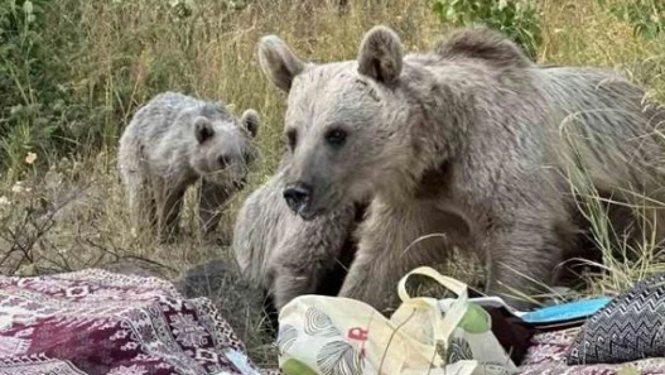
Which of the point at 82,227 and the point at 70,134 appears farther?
the point at 70,134

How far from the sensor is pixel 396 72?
19.6 ft

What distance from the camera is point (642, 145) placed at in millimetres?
6205

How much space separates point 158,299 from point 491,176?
1308 mm

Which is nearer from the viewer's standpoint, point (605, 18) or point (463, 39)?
point (463, 39)

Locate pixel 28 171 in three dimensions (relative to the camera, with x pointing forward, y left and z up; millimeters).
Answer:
(9511, 1679, 91)

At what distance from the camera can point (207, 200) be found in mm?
8673

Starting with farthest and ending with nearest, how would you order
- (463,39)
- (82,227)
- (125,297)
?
(82,227) > (463,39) > (125,297)

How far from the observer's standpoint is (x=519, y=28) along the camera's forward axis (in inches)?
327

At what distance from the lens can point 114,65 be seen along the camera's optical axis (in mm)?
10705

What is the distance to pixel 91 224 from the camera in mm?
8495

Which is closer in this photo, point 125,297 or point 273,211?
point 125,297

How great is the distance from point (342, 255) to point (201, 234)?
184cm

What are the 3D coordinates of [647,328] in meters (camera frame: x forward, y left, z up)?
(4.37, -0.80, -0.36)

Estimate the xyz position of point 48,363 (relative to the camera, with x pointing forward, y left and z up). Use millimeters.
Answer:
(4951, 816, -504)

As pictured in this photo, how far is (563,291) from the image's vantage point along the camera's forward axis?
5.76 m

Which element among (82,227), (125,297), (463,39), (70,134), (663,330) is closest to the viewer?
(663,330)

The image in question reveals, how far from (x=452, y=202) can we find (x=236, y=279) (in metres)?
0.88

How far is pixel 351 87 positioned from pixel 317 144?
24 centimetres

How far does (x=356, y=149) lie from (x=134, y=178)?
9.72 ft

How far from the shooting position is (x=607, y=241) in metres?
5.69

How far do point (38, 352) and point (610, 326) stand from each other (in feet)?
5.52

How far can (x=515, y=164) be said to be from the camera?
5882 millimetres
